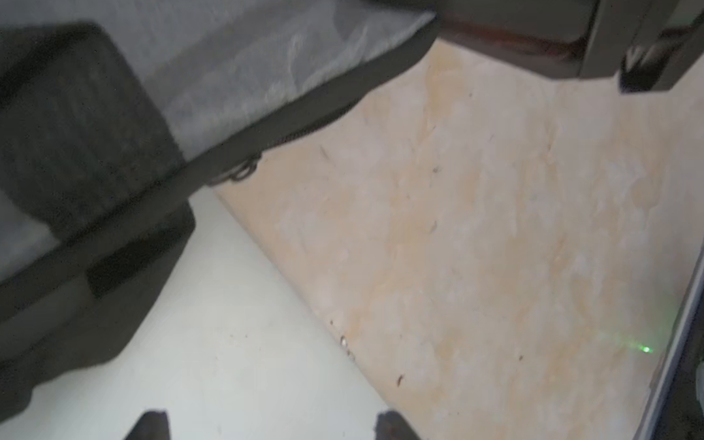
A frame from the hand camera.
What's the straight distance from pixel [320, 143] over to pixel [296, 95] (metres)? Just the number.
0.077
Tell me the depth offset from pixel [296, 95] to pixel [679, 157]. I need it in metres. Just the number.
0.267
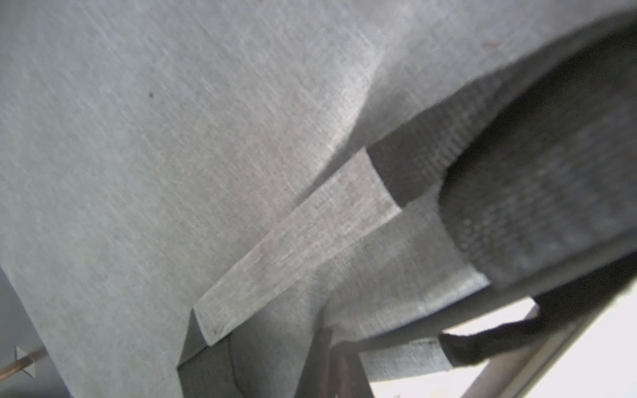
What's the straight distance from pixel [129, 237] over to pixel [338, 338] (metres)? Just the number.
0.108
